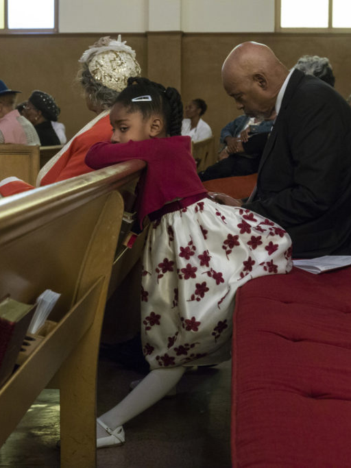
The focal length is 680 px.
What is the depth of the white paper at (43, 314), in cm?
154.6
